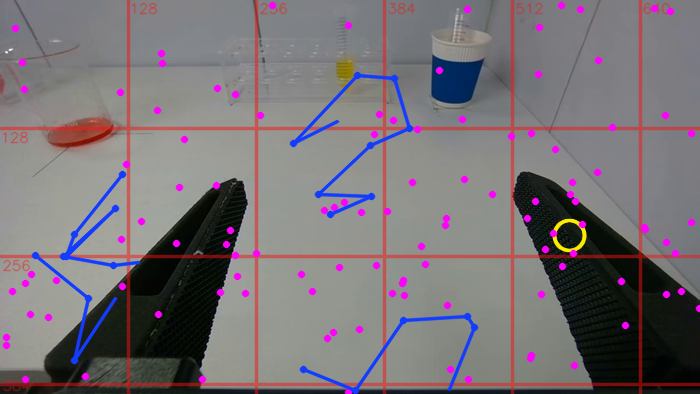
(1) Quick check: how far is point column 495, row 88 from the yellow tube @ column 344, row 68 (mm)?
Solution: 247mm.
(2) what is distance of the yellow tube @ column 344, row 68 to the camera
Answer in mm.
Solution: 498mm.
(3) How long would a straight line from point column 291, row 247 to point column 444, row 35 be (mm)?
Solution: 375mm.
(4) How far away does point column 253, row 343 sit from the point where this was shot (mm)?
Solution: 230mm.
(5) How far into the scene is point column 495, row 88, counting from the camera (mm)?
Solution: 563mm.
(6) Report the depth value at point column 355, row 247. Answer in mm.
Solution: 296mm.
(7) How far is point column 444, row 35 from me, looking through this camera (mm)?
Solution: 489mm.
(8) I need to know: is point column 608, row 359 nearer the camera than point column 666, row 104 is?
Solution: Yep.
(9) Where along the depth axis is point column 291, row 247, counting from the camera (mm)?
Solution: 296mm.
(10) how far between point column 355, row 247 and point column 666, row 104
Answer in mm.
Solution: 277mm.
